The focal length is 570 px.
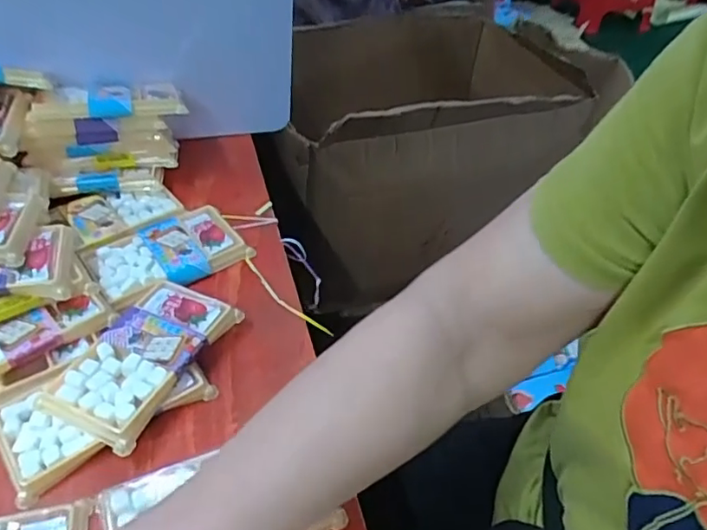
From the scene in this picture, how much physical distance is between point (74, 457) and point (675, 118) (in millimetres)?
390

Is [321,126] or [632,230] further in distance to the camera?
[321,126]

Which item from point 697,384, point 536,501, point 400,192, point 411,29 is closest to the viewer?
point 697,384

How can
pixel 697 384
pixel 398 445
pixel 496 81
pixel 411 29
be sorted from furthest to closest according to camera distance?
pixel 496 81 → pixel 411 29 → pixel 398 445 → pixel 697 384

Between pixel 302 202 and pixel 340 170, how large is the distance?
68 millimetres

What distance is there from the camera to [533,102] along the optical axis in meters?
0.842

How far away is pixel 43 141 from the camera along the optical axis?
53.5 cm

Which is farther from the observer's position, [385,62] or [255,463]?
[385,62]

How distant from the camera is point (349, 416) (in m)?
0.287

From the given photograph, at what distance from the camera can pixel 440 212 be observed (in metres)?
0.890

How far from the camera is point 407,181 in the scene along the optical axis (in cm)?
82.3

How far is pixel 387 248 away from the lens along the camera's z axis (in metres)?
0.911

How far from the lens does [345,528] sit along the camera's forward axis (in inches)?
14.02

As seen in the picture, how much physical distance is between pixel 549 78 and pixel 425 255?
525 mm

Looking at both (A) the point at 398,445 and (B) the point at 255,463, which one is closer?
(B) the point at 255,463

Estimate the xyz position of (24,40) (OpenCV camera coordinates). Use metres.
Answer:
(-0.359, -0.246, 0.623)

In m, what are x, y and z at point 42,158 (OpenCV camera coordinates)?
(-0.297, -0.101, 0.543)

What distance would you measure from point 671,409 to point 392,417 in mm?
129

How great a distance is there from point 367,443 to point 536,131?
70.4 cm

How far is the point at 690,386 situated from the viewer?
231mm

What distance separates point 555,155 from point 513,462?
1.915 ft

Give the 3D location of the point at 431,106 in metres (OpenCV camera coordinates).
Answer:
(0.105, -0.212, 0.762)

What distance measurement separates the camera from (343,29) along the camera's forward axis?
100.3 cm
